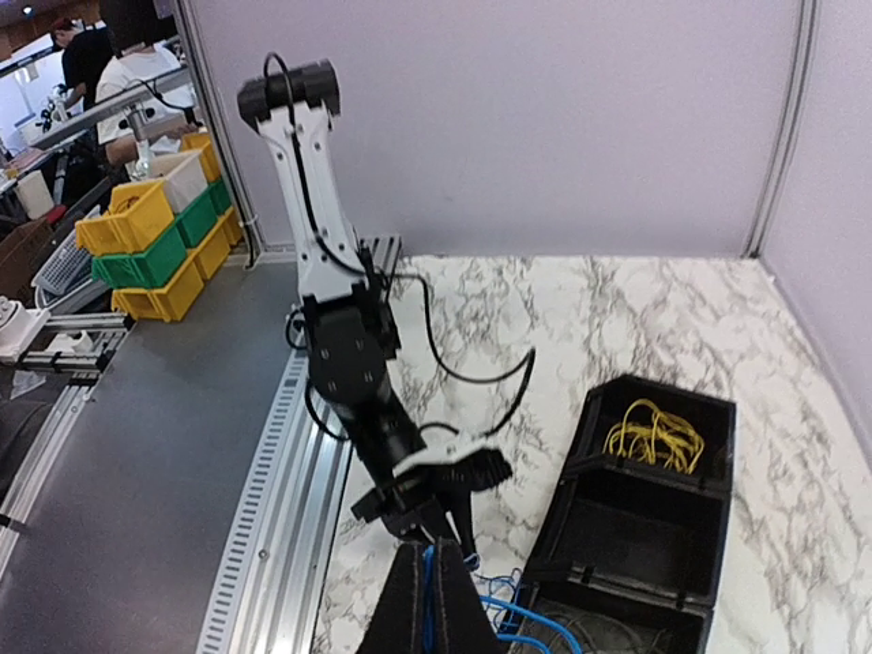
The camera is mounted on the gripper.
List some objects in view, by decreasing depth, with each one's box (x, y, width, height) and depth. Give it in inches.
white plastic bin: [16, 170, 38, 49], 85.1 in
yellow plastic bin: [222, 207, 21, 40], 36.4 in
yellow plastic bin: [191, 213, 41, 68], 34.3 in
green plastic bin: [208, 178, 24, 39], 34.1 in
yellow plastic bin: [183, 132, 38, 52], 33.4 in
green plastic bin: [176, 189, 41, 59], 31.9 in
yellow plastic bin: [112, 256, 92, 66], 29.6 in
white plastic bin: [151, 153, 56, 62], 29.2 in
green plastic bin: [93, 223, 94, 66], 27.5 in
yellow plastic bin: [76, 181, 98, 75], 25.4 in
black compartment box: [564, 375, 172, 120], 20.8 in
yellow cable: [602, 398, 102, 76], 18.4 in
black compartment box: [527, 465, 202, 141], 17.4 in
black compartment box: [518, 578, 195, 76], 14.7 in

